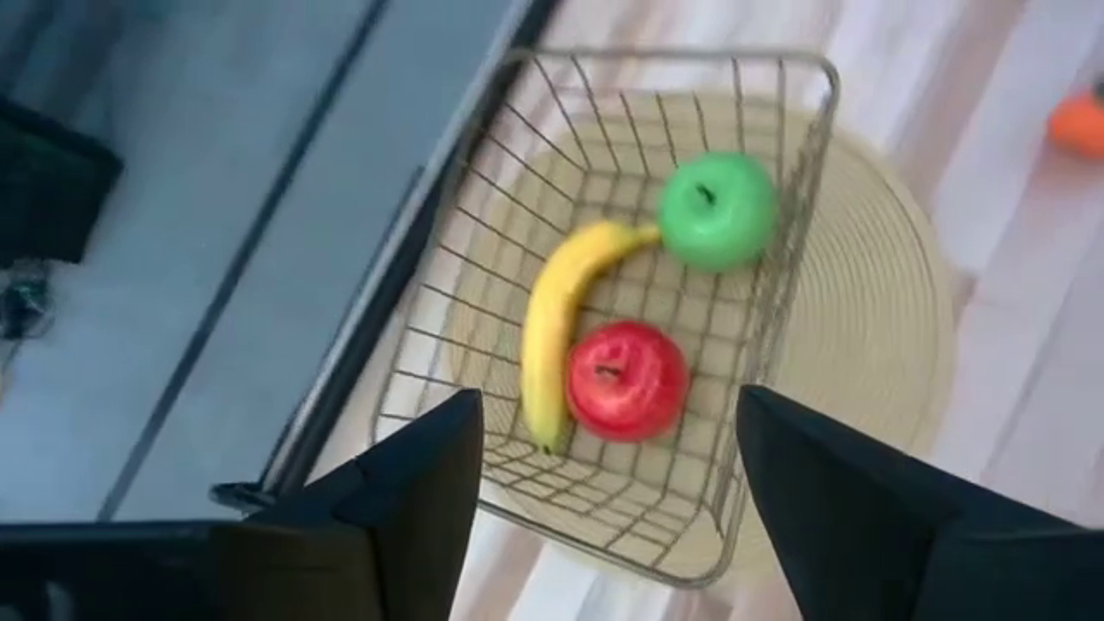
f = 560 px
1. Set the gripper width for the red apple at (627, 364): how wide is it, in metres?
approx. 0.08 metres
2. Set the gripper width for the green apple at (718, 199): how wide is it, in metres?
approx. 0.07 metres
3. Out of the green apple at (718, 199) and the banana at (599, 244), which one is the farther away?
the banana
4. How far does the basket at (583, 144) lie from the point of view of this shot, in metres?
approx. 0.49 metres
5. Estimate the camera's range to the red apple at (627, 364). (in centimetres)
approx. 35 centimetres
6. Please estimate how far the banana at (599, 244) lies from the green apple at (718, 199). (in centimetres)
approx. 10 centimetres
